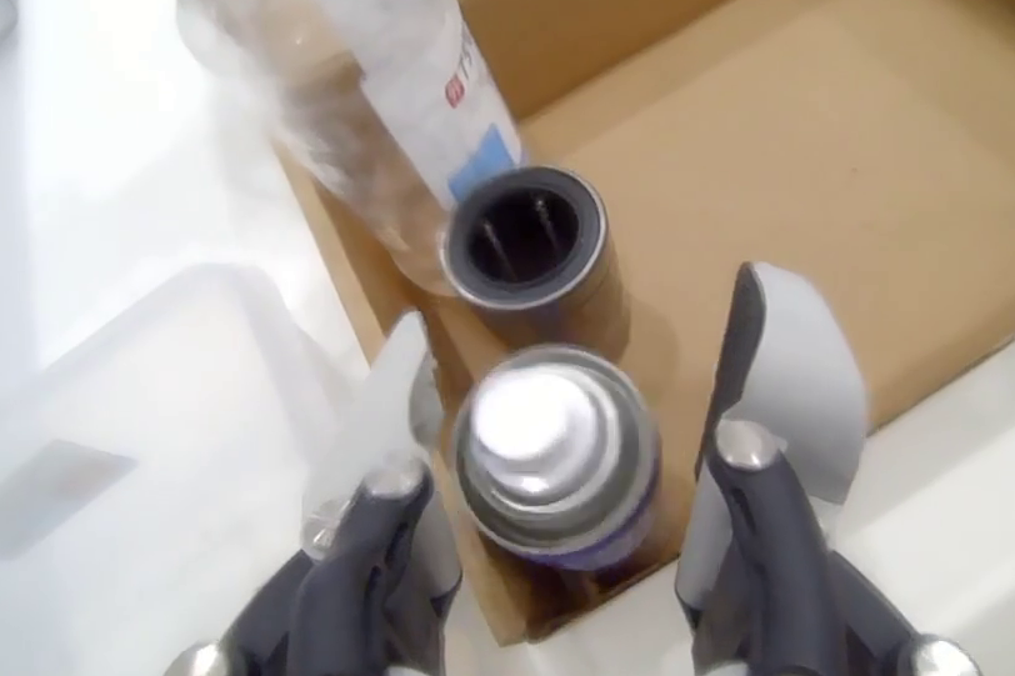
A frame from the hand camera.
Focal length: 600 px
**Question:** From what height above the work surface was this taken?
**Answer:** 21.5 cm.

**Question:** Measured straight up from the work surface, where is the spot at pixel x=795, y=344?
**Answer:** 13.5 cm.

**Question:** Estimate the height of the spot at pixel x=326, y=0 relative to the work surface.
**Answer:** 13.7 cm.

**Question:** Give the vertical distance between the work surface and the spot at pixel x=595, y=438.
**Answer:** 10.6 cm.

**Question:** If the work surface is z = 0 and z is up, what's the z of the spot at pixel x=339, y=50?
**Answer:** 12.7 cm.

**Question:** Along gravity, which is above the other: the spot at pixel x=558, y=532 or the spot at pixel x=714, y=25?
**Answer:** The spot at pixel x=558, y=532.

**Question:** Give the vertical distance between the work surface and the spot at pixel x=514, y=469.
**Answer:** 11.1 cm.

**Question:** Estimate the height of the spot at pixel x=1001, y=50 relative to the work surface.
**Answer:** 0.0 cm.

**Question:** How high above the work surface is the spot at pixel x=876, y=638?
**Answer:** 13.1 cm.

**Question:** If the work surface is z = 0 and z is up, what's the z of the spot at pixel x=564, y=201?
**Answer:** 7.0 cm.

